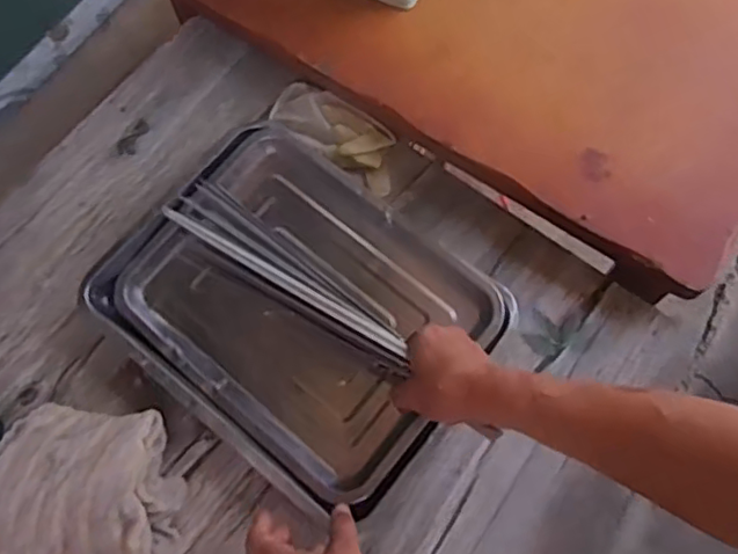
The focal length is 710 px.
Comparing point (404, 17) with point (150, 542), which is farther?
point (404, 17)

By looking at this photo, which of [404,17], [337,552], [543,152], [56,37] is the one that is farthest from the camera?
[56,37]

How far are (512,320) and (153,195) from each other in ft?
1.38

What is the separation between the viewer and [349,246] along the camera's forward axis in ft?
2.48

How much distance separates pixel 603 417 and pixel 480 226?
331 millimetres

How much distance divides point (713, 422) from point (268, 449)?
40.1 centimetres

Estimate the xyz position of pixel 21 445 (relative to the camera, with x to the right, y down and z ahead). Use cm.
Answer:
(-32.0, 15.4, 70.0)

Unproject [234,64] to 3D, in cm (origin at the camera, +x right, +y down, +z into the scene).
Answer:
(-16.1, -25.8, 85.4)

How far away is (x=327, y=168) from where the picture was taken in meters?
0.77

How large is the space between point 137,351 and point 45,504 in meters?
0.15

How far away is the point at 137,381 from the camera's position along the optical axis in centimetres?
74.2

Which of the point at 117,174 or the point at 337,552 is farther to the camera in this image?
the point at 117,174

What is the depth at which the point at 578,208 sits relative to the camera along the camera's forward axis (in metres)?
0.71

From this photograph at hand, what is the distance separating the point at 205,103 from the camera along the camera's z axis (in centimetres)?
84.3

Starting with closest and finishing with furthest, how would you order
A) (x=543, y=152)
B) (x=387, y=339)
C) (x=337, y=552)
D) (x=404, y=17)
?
(x=337, y=552)
(x=387, y=339)
(x=543, y=152)
(x=404, y=17)

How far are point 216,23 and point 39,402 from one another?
0.47 m

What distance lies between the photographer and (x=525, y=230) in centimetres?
76.2

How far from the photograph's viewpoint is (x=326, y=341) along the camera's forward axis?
729 millimetres

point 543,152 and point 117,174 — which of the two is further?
point 117,174

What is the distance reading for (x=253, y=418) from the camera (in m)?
0.70

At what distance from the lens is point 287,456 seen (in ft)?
2.25

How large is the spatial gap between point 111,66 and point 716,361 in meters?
1.23

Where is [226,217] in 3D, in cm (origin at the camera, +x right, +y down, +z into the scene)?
(-14.5, -6.3, 74.0)
